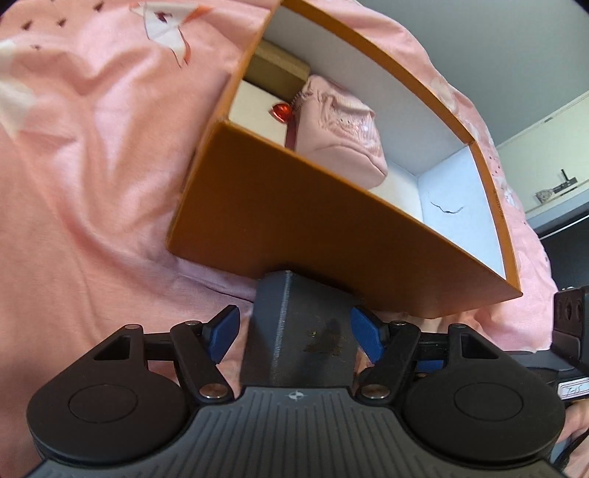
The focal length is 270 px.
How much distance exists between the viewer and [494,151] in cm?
108.5

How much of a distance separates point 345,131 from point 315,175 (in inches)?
5.61

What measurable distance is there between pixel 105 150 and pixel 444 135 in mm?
361

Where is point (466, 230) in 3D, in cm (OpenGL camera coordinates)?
(20.6, 1.9, -28.4)

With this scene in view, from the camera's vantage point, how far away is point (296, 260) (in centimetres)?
15.2

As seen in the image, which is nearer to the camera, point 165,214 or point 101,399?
point 101,399

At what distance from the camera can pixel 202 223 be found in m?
0.125

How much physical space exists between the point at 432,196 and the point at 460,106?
3.296 feet

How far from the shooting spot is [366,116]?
0.764 feet

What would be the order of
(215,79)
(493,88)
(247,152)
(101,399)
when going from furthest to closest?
(493,88) > (215,79) > (247,152) > (101,399)

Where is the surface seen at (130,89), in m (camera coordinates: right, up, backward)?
(-0.122, 0.116, -0.153)

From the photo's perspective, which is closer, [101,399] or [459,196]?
[101,399]

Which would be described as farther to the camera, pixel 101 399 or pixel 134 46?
pixel 134 46

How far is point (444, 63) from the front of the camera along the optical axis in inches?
59.18

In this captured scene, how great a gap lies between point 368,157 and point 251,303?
5.83 inches

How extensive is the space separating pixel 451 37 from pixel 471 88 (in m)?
0.494

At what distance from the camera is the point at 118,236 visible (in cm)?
14.0

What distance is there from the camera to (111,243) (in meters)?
0.132

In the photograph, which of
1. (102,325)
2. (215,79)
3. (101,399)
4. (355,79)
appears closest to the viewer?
(101,399)

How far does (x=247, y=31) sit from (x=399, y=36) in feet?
1.168

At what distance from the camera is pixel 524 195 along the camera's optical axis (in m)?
1.686

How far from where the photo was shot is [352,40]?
20.6cm

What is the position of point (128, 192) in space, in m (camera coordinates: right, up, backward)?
(-0.107, 0.034, -0.151)
